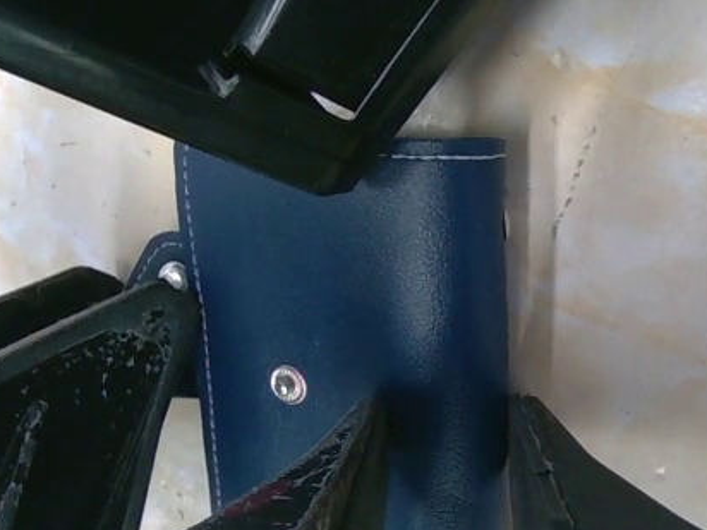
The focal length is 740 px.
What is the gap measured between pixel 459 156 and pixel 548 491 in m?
0.06

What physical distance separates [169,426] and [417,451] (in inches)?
3.50

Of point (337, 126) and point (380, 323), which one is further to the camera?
point (380, 323)

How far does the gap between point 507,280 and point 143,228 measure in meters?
0.10

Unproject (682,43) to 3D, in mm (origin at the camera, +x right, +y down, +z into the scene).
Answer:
(54, -36, 116)

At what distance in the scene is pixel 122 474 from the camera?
0.16 meters

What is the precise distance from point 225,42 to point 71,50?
0.87 inches

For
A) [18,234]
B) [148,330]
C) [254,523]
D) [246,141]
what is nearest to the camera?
[254,523]

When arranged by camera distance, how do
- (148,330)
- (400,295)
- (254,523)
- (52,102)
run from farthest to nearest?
1. (52,102)
2. (148,330)
3. (400,295)
4. (254,523)

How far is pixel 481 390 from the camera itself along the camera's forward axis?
13.8cm

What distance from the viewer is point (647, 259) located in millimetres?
127

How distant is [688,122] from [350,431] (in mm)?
76

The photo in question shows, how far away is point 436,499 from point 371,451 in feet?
0.10

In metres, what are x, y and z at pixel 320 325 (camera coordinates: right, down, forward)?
(-0.006, 0.012, 0.148)

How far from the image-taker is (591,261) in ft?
0.43

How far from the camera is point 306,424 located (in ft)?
0.52

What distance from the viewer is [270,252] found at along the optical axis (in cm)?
15.1

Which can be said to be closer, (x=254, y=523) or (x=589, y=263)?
(x=254, y=523)

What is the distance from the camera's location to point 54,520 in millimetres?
146

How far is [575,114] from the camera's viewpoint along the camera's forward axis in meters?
0.13

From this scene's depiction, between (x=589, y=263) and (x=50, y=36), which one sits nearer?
(x=50, y=36)

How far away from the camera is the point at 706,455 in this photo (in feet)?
0.42

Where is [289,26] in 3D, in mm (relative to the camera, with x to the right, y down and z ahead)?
(-8, -32, 106)
